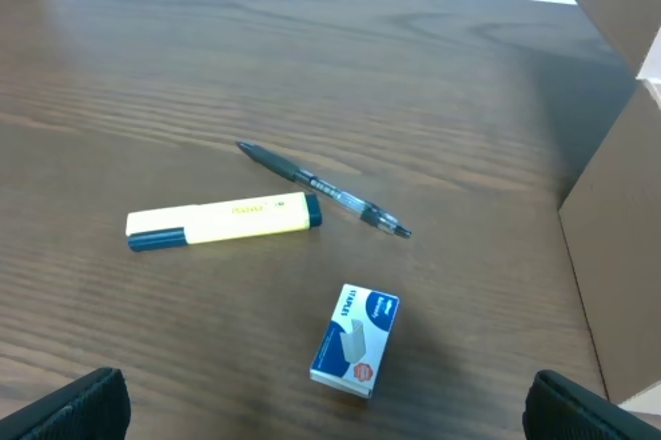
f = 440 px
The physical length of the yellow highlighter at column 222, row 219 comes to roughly 4.5 inches.
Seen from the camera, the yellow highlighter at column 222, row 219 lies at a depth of 10.3 inches.
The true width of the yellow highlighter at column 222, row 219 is 0.9 inches.
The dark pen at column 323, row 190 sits 11.5 inches from the camera.
